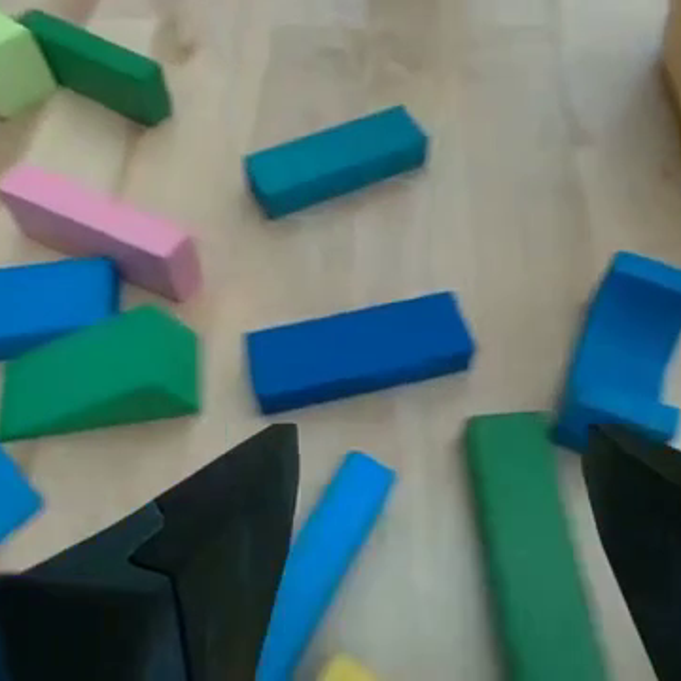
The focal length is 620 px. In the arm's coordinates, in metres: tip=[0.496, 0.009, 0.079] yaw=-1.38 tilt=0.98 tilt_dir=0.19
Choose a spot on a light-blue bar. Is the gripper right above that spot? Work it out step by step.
Light-blue bar: at (322, 557)
Where the gripper would land: (418, 565)
Error right in the picture ≈ -0.025 m
Error up in the picture ≈ -0.004 m
Picture right, in the arm's axes = (cos(yaw), sin(yaw)) = (cos(-1.38), sin(-1.38)) = (0.190, -0.982)
Picture up, in the arm's axes = (-sin(yaw), cos(yaw)) = (0.982, 0.190)
Move = error right * picture right + error up * picture up = -0.025 * (0.190, -0.982) + (-0.004) * (0.982, 0.190) = (-0.009, 0.024) m
Goal = tip + move = (0.496, 0.009) + (-0.009, 0.024) = (0.487, 0.033) m
Length of the move = sqrt((-0.009)^2 + 0.024^2) = 0.026 m
Lined up (within 0.02 m)? 0.026 >= 0.02, so no
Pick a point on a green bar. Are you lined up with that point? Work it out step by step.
Green bar: at (530, 521)
Where the gripper would land: (418, 565)
Error right in the picture ≈ 0.029 m
Error up in the picture ≈ 0.009 m
Picture right, in the arm's axes = (cos(yaw), sin(yaw)) = (cos(-1.38), sin(-1.38)) = (0.190, -0.982)
Picture up, in the arm's axes = (-sin(yaw), cos(yaw)) = (0.982, 0.190)
Move = error right * picture right + error up * picture up = 0.029 * (0.190, -0.982) + 0.009 * (0.982, 0.190) = (0.014, -0.027) m
Goal = tip + move = (0.496, 0.009) + (0.014, -0.027) = (0.510, -0.018) m
Length of the move = sqrt(0.014^2 + (-0.027)^2) = 0.030 m
Lined up (within 0.02 m)? 0.030 >= 0.02, so no
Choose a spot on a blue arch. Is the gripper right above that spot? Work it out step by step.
Blue arch: at (632, 350)
Where the gripper would land: (418, 565)
Error right in the picture ≈ 0.069 m
Error up in the picture ≈ 0.063 m
Picture right, in the arm's axes = (cos(yaw), sin(yaw)) = (cos(-1.38), sin(-1.38)) = (0.190, -0.982)
Picture up, in the arm's axes = (-sin(yaw), cos(yaw)) = (0.982, 0.190)
Move = error right * picture right + error up * picture up = 0.069 * (0.190, -0.982) + 0.063 * (0.982, 0.190) = (0.075, -0.056) m
Goal = tip + move = (0.496, 0.009) + (0.075, -0.056) = (0.571, -0.047) m
Length of the move = sqrt(0.075^2 + (-0.056)^2) = 0.094 m
Lined up (within 0.02 m)? 0.094 >= 0.02, so no
